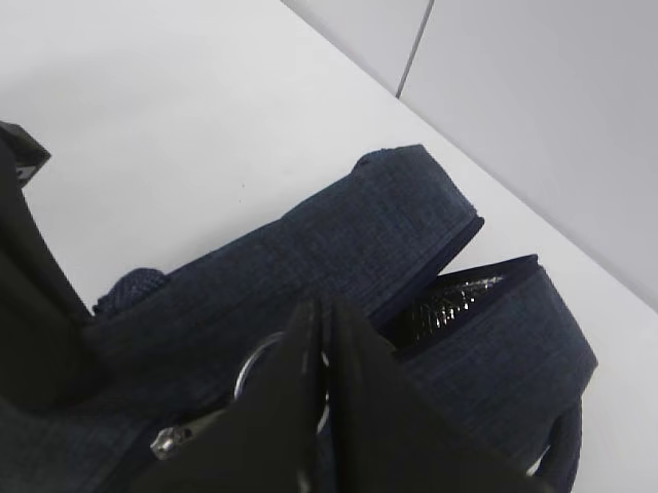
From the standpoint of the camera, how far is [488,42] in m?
0.47

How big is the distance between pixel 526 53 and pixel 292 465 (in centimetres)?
46.2

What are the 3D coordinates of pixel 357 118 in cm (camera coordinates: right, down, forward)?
(2.8, -11.9, 54.9)

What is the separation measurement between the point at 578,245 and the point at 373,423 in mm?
475

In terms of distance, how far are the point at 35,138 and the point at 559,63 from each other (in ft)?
1.51

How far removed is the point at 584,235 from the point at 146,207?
39.7 cm

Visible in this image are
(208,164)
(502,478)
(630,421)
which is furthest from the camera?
(208,164)

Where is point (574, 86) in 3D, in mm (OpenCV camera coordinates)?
(204, -119, 428)

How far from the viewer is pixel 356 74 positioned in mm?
600

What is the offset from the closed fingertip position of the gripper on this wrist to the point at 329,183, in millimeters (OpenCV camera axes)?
(-1, -68, 360)

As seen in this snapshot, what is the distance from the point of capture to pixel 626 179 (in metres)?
0.43

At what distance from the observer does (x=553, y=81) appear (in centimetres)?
43.9

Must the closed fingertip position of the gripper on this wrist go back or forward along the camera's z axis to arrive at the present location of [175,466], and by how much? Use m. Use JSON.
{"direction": "back", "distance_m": 0.061}

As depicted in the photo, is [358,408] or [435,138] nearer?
[358,408]

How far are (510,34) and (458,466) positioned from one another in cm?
46.2

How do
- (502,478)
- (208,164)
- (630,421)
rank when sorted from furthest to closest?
(208,164) → (630,421) → (502,478)

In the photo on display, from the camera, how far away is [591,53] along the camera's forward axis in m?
0.41

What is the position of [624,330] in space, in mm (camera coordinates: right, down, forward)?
(247, 87, 430)

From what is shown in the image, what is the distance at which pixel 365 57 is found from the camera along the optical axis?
60.0 centimetres

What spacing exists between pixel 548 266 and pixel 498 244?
48 mm

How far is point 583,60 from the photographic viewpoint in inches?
16.25

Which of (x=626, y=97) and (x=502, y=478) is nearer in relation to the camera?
(x=502, y=478)

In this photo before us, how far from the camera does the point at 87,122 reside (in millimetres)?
476

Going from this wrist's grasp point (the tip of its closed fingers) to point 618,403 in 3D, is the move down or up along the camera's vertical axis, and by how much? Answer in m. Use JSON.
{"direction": "down", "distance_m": 0.108}

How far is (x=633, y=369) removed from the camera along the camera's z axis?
40.7cm

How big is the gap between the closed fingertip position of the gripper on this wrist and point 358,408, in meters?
0.05

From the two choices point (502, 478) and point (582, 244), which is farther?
point (582, 244)
